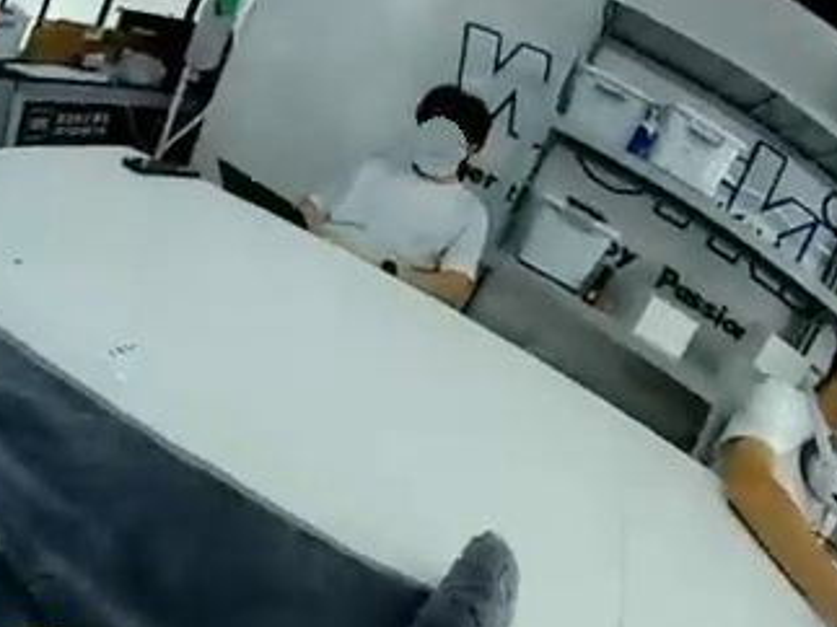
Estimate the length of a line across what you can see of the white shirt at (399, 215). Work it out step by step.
Physical size ≈ 51.4 cm
Opposite edges: (330, 192), (482, 244)
Size in pixels = √((482 - 330)² + (244 - 192)²) = 161 px
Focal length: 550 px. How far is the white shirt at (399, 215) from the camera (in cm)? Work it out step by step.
Distance from the camera = focal length × physical size / size in pixels = 550 × 51.4 / 161 = 175.6 cm
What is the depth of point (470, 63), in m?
2.39
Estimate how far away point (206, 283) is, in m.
0.64
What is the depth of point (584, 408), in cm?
81.3
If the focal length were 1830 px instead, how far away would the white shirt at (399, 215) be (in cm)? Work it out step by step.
Distance from the camera = focal length × physical size / size in pixels = 1830 × 51.4 / 161 = 584.2 cm
